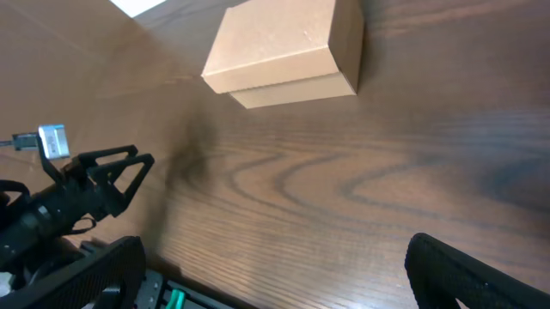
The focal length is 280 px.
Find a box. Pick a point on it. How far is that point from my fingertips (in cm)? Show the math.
Where the fingertips would meet: pixel (271, 255), depth ≈ 9.5 cm
Box: pixel (285, 55), depth ≈ 32.4 cm
Ahead = object depth − fingertip depth = 32.4 − 9.5 = 22.9 cm
Right of the fingertips ≈ 1.6 cm
Down from the fingertips ≈ -14.9 cm
Straight-line distance = √(ahead² + right² + down²) = √(22.9² + 1.6² + (-14.9)²) = 27.4 cm
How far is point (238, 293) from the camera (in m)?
0.363
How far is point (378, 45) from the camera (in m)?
0.389
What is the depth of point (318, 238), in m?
0.332
